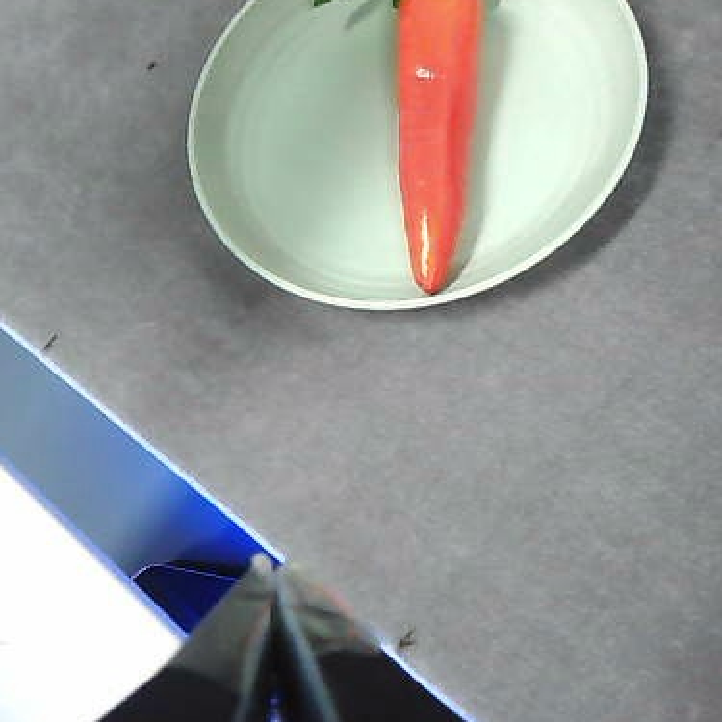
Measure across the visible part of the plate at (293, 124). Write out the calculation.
True size ~ 19.6 cm
Opposite edges: (189, 134), (638, 134)
Size in pixels = 638 - 189 = 449 px
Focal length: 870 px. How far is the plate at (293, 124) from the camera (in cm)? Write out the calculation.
Distance from the camera = focal length * true size / size in pixels = 870 * 19.6 / 449 = 38.0 cm
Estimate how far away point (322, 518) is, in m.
0.359
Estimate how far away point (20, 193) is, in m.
0.452
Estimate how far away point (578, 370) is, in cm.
34.9
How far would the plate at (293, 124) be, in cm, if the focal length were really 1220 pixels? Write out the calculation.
Distance from the camera = focal length * true size / size in pixels = 1220 * 19.6 / 449 = 53.3 cm
